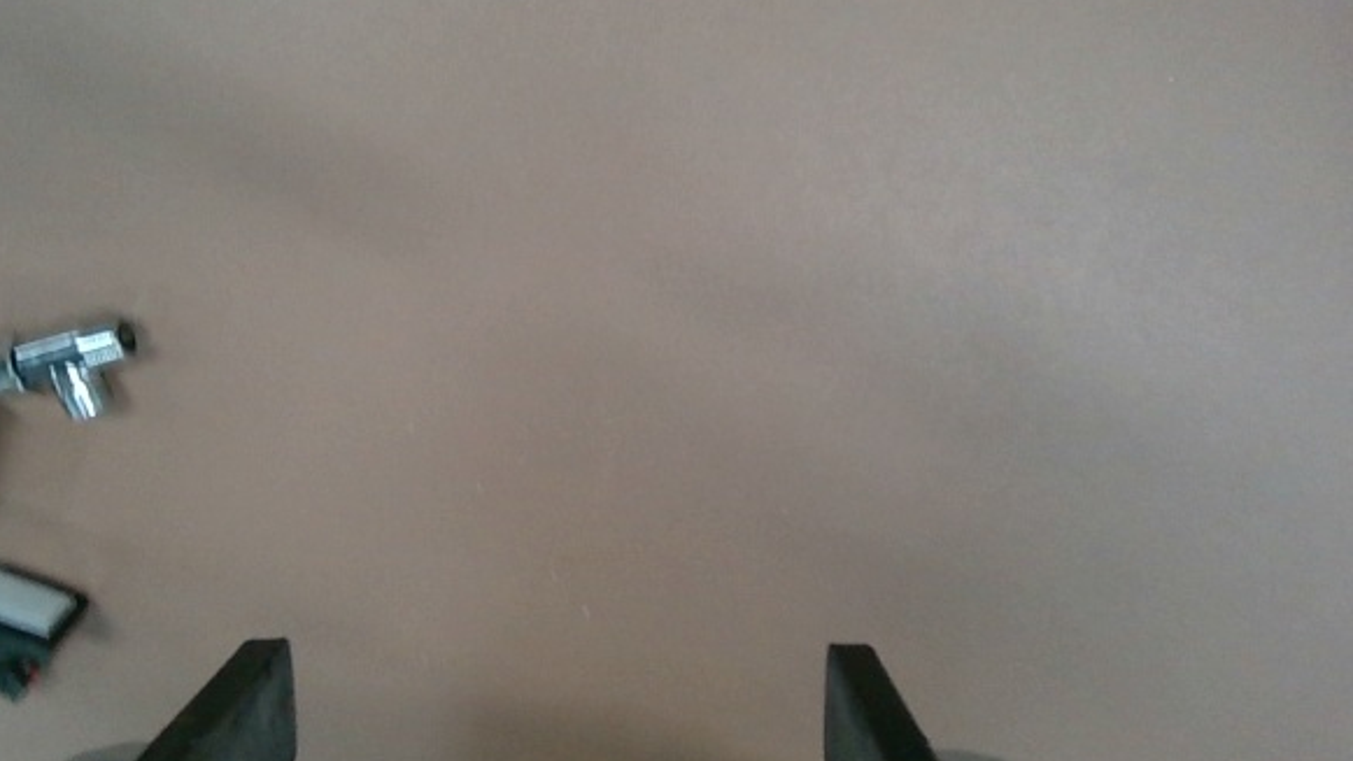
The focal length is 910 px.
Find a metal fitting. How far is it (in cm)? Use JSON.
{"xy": [61, 364], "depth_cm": 37.9}
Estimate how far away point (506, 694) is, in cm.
46.2
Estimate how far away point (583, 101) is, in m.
0.375
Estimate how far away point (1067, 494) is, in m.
0.442
